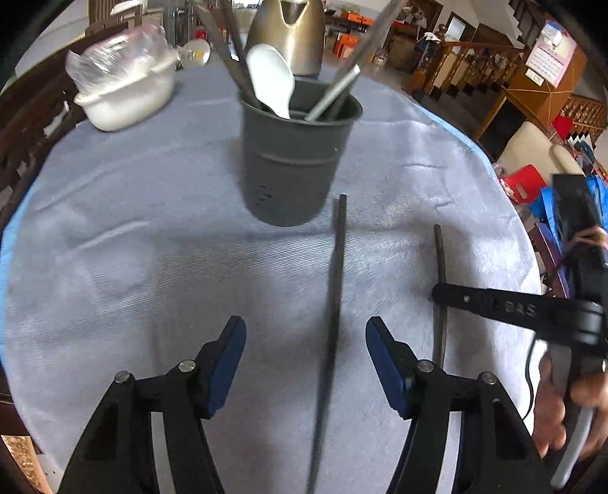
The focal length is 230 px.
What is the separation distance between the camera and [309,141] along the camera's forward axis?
117mm

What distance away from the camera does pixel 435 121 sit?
379mm

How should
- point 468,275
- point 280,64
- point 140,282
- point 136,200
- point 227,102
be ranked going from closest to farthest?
1. point 280,64
2. point 140,282
3. point 136,200
4. point 468,275
5. point 227,102

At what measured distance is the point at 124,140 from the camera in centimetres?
21.4

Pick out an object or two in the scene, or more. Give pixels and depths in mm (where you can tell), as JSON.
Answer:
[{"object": "white spoon", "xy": [271, 84], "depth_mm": 112}, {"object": "brass kettle", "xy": [293, 35]}, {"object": "dark grey utensil holder", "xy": [295, 159], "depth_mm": 127}]

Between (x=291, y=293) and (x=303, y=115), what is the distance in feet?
0.42

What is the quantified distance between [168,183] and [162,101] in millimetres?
197

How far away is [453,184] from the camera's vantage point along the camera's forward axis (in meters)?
0.27

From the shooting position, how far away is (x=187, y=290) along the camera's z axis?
0.15 metres

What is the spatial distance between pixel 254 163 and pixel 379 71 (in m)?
3.97

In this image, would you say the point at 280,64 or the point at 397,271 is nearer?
the point at 280,64

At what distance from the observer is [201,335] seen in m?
0.14

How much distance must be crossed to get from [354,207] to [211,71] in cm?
45.8

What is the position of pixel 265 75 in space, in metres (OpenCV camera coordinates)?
(-0.023, -0.112, 0.107)

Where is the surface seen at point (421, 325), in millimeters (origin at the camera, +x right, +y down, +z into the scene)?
(96, 54, 170)

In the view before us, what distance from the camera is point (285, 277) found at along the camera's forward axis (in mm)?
168

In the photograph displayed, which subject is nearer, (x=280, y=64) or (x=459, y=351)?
(x=280, y=64)

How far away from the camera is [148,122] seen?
23.8 centimetres
